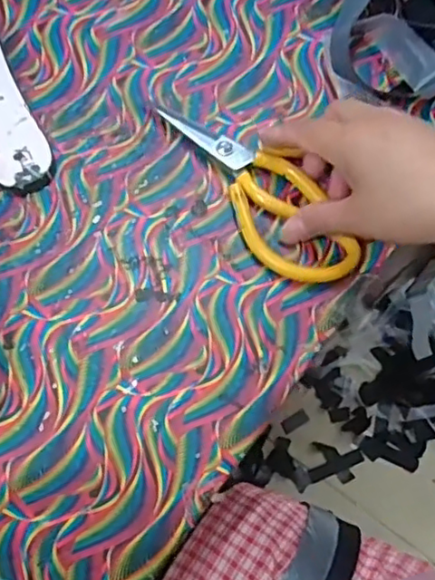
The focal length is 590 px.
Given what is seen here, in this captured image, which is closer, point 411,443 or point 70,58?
point 70,58

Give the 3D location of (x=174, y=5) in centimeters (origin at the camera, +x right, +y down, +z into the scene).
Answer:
(-3.6, -22.0, 49.9)

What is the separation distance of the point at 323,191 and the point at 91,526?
270 mm

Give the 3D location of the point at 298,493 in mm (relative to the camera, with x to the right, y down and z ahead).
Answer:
(139, 354, 988)

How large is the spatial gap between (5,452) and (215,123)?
27.6 centimetres

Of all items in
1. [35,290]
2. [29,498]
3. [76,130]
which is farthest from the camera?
[76,130]

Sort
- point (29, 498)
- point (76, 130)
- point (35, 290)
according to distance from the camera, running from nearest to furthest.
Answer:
point (29, 498) → point (35, 290) → point (76, 130)

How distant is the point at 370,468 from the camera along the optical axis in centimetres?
102.2

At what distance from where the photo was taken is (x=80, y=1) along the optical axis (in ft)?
1.62

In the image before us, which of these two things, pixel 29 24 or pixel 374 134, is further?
pixel 29 24

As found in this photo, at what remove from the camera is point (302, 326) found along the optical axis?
39.1 cm

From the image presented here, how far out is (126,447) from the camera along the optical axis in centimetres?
35.0

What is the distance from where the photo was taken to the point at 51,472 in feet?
1.12

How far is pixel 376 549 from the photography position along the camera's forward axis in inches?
16.63

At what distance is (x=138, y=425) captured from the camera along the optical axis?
35.6 centimetres

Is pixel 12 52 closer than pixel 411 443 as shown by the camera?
Yes

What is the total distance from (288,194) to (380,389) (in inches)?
28.80

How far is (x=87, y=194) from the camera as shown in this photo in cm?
42.3

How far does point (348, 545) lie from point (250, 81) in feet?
1.16

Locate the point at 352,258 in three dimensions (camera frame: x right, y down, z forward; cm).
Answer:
(8.9, -1.8, 40.5)

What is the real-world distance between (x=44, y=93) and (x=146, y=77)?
7.7cm

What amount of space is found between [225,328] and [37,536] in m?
0.17

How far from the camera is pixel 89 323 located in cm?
38.3
